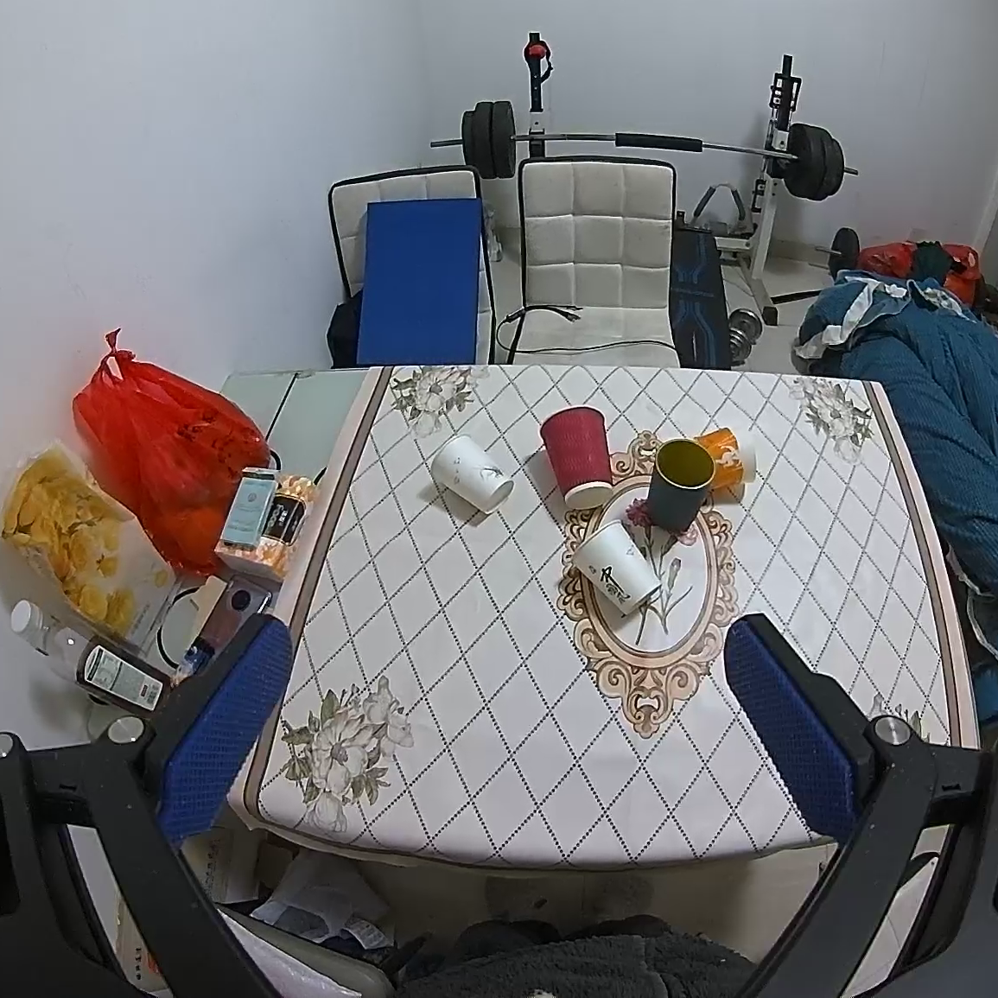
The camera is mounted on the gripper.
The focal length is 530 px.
nearest pick (the orange cup at (x=728, y=454), the snack bag at (x=70, y=541)):
The snack bag
deeper object, the patterned tablecloth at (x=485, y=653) vs the white cup at (x=472, y=472):
The white cup
the red paper cup at (x=577, y=452) grasp width:
7.3 cm
the dark green cup at (x=679, y=482) depth (from camera):
60.1 cm
